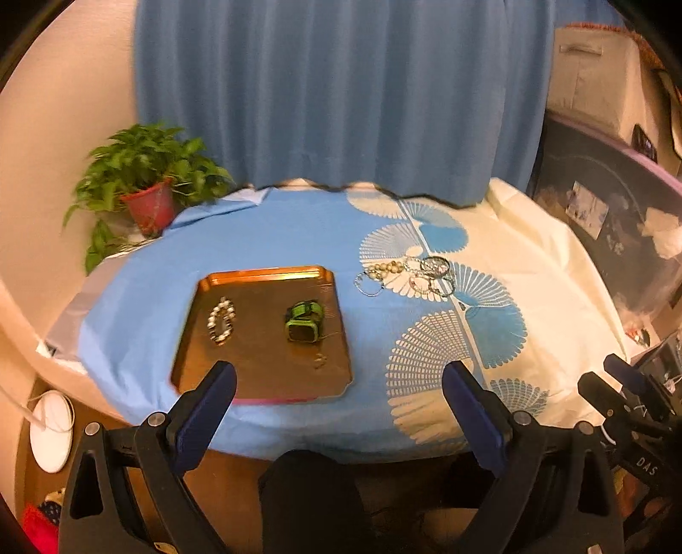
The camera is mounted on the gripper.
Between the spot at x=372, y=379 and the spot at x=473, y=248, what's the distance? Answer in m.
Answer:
0.445 metres
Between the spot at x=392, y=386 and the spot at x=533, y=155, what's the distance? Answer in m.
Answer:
0.813 metres
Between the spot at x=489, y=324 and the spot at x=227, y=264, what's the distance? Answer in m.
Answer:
0.506 metres
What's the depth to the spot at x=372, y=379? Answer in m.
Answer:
0.331 metres
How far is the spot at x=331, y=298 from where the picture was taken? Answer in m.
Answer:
0.436 metres
